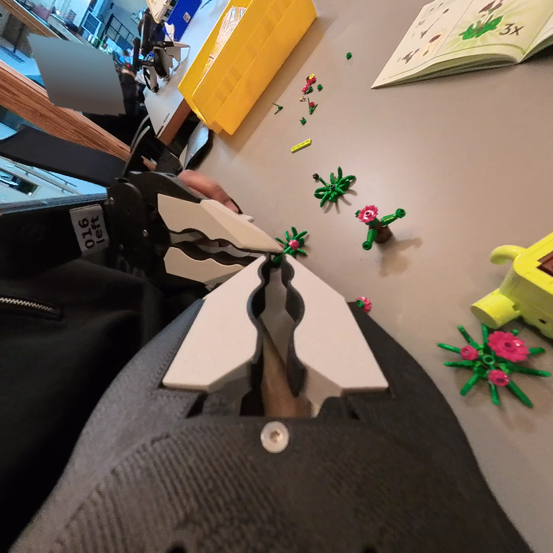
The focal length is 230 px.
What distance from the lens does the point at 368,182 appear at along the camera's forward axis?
0.235 meters

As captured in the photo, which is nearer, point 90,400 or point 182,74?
point 90,400

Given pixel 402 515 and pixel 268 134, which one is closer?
pixel 402 515

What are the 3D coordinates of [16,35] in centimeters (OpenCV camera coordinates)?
(-453.5, -419.8, 404.7)

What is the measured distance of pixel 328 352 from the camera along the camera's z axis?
73 mm

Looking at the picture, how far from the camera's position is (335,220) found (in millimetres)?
246

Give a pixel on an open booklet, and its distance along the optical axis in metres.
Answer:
[467, 39], 0.201 metres

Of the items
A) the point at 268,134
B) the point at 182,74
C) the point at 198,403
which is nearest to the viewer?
the point at 198,403

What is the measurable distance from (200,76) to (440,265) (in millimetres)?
697

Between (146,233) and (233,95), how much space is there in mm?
422

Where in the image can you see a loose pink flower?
[363,304]

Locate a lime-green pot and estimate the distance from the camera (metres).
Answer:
(523, 296), 0.112 metres

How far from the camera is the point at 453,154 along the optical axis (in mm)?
190

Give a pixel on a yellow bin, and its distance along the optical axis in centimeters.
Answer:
(248, 62), 43.5 centimeters

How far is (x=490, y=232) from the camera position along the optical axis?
0.156m

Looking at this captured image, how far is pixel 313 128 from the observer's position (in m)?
0.327

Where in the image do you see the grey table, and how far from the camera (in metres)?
(419, 149), 0.211 metres

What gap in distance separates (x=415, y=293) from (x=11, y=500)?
285 mm

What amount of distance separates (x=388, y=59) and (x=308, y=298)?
1.131ft

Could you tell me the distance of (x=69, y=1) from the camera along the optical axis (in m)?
4.120

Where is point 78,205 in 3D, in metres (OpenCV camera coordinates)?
(-0.149, -0.053, 0.174)

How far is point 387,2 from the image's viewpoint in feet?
1.037
